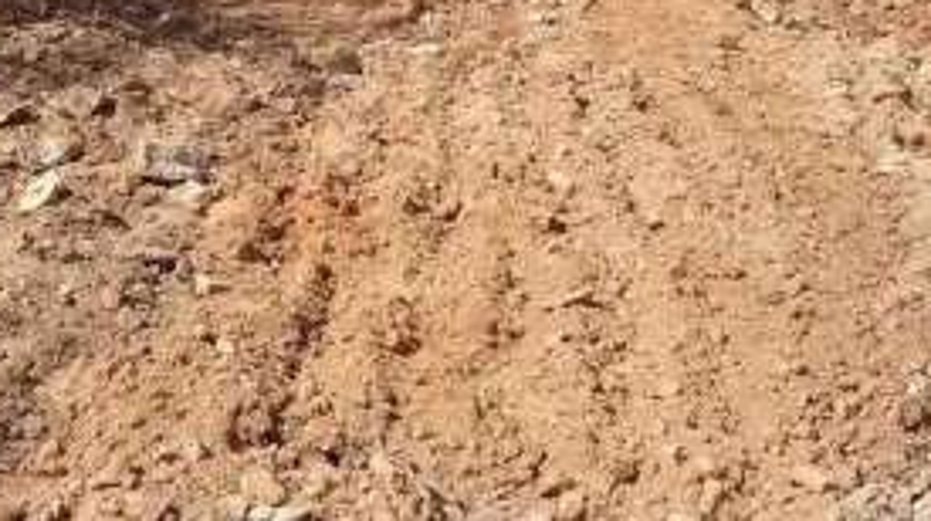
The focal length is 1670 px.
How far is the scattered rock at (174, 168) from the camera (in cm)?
527.3
